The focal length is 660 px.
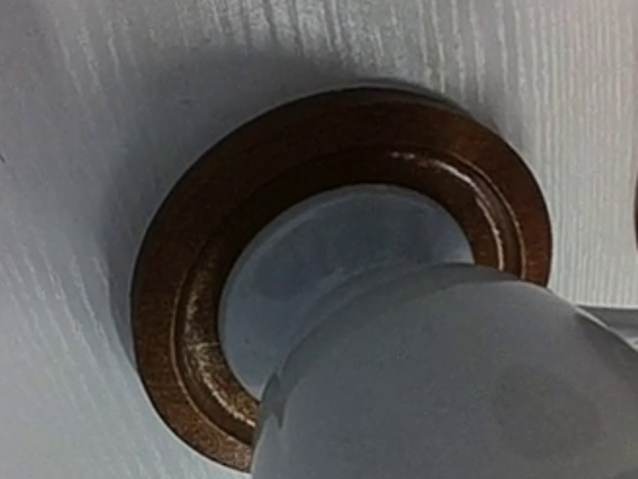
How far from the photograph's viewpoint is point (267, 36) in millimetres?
131

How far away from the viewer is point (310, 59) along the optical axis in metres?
0.137

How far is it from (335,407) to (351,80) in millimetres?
72

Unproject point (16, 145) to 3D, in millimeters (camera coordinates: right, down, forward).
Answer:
(-61, -20, 125)

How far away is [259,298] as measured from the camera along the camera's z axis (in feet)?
0.475

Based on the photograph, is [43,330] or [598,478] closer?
[598,478]

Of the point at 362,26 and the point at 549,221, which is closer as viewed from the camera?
the point at 362,26

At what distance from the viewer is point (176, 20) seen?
0.124 meters

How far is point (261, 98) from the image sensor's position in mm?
137

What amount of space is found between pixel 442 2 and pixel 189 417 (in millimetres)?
114

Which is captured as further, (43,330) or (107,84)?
(43,330)

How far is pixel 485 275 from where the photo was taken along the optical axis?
0.407 ft

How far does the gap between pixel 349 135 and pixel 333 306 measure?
0.118 ft

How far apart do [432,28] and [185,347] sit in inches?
3.57

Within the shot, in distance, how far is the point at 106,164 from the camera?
13.4 centimetres

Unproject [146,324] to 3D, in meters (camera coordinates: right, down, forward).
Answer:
(-0.038, 0.018, 0.143)

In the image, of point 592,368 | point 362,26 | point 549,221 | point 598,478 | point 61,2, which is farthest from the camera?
point 549,221

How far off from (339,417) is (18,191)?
82mm

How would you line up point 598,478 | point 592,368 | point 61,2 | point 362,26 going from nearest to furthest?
point 598,478 < point 592,368 < point 61,2 < point 362,26

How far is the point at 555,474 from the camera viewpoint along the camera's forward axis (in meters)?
0.075

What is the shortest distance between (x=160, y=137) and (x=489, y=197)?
7.8cm

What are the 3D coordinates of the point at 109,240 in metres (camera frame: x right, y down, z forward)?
(-0.046, 0.000, 0.142)

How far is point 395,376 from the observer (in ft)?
0.334
